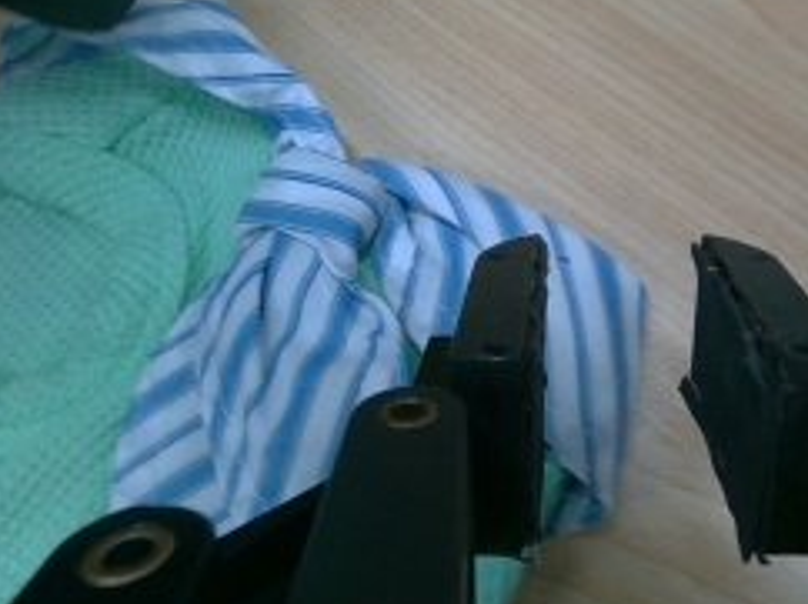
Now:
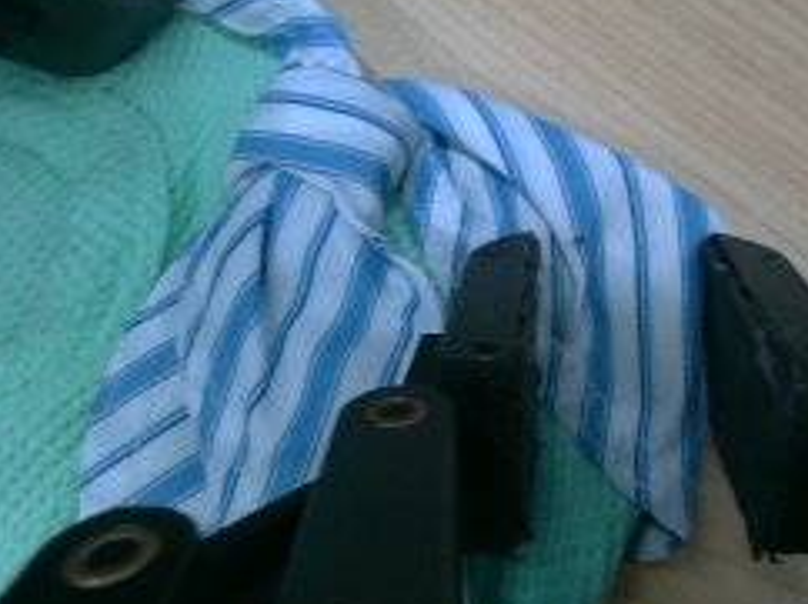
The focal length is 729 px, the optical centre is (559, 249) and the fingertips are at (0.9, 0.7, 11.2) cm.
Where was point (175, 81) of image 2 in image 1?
[193, 159]
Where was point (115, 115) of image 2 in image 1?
[141, 183]
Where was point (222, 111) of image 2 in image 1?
[229, 183]
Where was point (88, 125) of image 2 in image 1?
[118, 191]
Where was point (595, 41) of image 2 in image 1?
[523, 130]
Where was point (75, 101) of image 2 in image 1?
[109, 178]
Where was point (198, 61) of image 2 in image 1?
[213, 143]
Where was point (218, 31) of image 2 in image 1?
[230, 114]
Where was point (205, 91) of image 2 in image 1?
[216, 167]
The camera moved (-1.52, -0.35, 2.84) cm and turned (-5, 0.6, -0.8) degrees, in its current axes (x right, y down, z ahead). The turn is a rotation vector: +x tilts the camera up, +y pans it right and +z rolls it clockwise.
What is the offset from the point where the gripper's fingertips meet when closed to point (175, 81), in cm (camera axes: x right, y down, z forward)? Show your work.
Same point in image 1: (193, 159)
Lens distortion: small
With the camera's turn undone = (193, 159) rotated by (5, -0.6, 0.8) degrees = (180, 88)
Disparity in y = 88 − 81 = 7 px, too small to triangulate
Depth by eye ≈ 12.2 cm
Right of the camera = (x − centre x) × depth / focal length = (175 − 559) × 12.2 / 729 = -6.4 cm
Down from the camera = (y − centre y) × depth / focal length = (81 − 249) × 12.2 / 729 = -2.8 cm
Offset = (right, down, depth) − fingertips = (-6.4, -2.8, 12.2) − (0.9, 0.7, 11.2) = (-7.3, -3.5, 1.0) cm
Between the fingers? no
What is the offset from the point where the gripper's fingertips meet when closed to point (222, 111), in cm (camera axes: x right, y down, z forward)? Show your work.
Same point in image 1: (229, 183)
Lens distortion: small
With the camera's turn undone = (229, 183) rotated by (5, -0.6, 0.8) degrees = (217, 113)
Disparity in x = 217 − 222 = -5 px, too small to triangulate
Depth by eye ≈ 11.9 cm
Right of the camera = (x − centre x) × depth / focal length = (222 − 559) × 11.9 / 729 = -5.5 cm
Down from the camera = (y − centre y) × depth / focal length = (111 − 249) × 11.9 / 729 = -2.3 cm
Offset = (right, down, depth) − fingertips = (-5.5, -2.3, 11.9) − (0.9, 0.7, 11.2) = (-6.4, -3.0, 0.7) cm
Between the fingers? no
